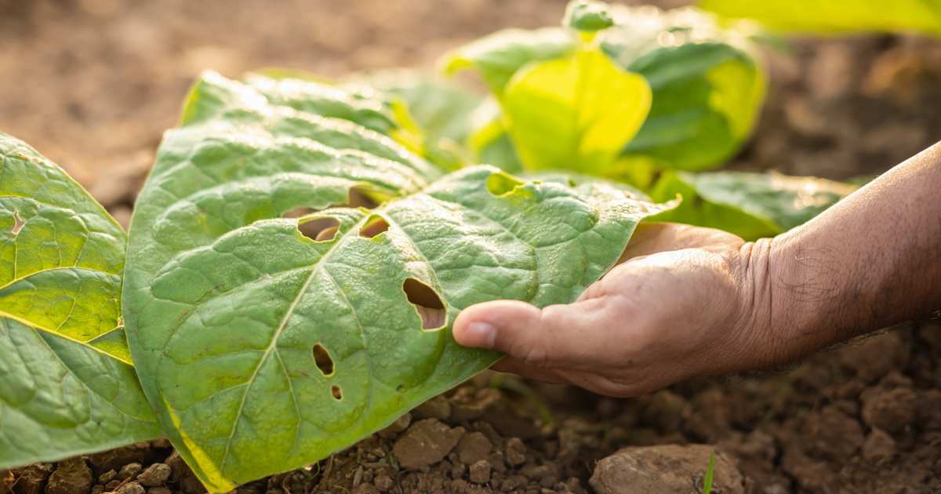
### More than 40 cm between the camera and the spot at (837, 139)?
Yes.

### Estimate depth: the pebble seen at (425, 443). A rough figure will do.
~65 cm.

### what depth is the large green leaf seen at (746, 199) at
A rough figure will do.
~77 cm.

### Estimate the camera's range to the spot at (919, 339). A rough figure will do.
~76 cm.

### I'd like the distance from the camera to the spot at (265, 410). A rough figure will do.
~57 cm.

